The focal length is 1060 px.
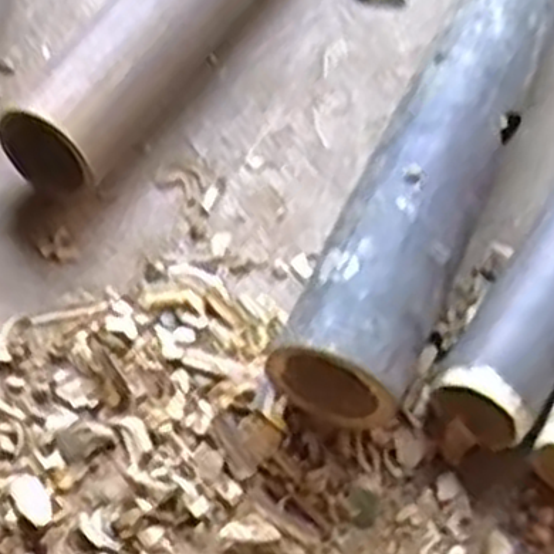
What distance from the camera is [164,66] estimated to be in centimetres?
71.8

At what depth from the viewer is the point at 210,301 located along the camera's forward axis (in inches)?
26.99

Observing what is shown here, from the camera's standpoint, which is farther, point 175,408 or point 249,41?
point 249,41

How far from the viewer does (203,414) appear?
648 mm

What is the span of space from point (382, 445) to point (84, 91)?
0.947ft

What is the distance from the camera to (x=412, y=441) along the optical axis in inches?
26.19

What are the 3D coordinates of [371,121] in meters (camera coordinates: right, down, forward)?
(0.068, -0.113, 0.784)

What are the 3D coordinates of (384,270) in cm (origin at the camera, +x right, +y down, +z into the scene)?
(6.0, -0.4, 62.0)

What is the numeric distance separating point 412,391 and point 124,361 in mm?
178

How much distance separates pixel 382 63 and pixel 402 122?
0.126 m

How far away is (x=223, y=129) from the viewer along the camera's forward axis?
76.1 cm

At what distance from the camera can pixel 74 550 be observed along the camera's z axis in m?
0.591

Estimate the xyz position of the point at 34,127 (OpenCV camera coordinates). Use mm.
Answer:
(-160, -99, 688)

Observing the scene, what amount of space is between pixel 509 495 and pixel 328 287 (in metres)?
0.169

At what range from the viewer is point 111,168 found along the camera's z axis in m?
0.699

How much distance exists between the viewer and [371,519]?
0.642 m

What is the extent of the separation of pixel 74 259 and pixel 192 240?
0.263 ft

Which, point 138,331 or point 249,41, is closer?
point 138,331

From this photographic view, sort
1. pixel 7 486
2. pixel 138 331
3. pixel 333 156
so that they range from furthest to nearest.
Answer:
1. pixel 333 156
2. pixel 138 331
3. pixel 7 486

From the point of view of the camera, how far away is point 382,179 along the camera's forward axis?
2.157ft

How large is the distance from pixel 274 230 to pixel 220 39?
15.3 centimetres

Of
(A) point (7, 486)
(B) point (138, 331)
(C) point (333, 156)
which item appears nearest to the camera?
(A) point (7, 486)
